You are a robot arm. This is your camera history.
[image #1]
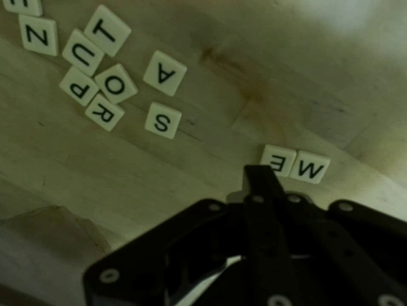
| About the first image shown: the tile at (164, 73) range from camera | 16.7 cm |
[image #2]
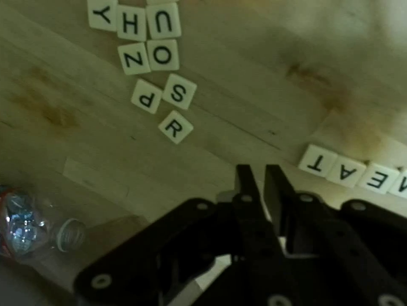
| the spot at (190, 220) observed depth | 11.1 cm |
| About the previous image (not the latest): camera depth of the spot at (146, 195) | 22.7 cm |
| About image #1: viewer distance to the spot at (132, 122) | 19.2 cm |
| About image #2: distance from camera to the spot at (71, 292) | 7.7 cm |
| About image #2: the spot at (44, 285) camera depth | 36.4 cm |
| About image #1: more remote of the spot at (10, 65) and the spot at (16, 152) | the spot at (16, 152) |
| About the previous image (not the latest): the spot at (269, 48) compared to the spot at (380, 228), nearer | the spot at (380, 228) |
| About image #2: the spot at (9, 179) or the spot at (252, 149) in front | the spot at (252, 149) |
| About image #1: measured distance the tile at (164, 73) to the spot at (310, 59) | 7.4 cm |
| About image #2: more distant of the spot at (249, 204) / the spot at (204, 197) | the spot at (204, 197) |
